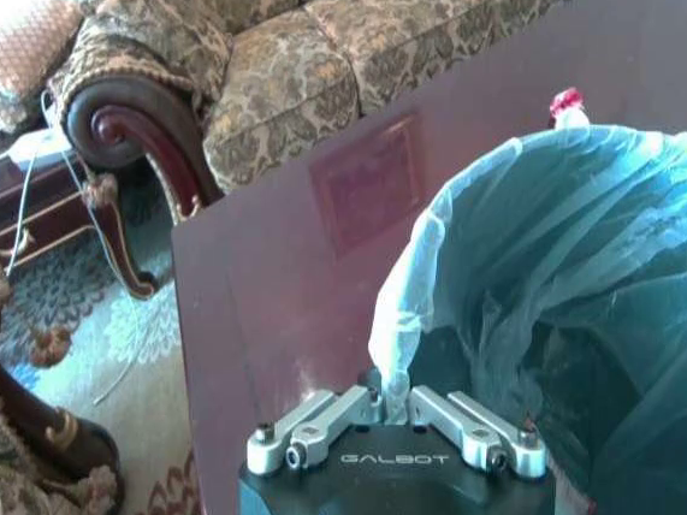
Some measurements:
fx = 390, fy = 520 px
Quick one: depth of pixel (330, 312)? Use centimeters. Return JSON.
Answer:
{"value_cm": 65.0}
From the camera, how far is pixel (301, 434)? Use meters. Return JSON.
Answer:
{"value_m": 0.143}
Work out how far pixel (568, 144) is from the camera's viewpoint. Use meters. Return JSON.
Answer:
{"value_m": 0.194}
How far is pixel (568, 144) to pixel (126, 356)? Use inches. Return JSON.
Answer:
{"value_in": 60.9}
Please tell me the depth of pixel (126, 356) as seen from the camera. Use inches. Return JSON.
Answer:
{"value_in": 56.2}
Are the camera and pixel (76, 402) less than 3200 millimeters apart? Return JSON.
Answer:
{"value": true}
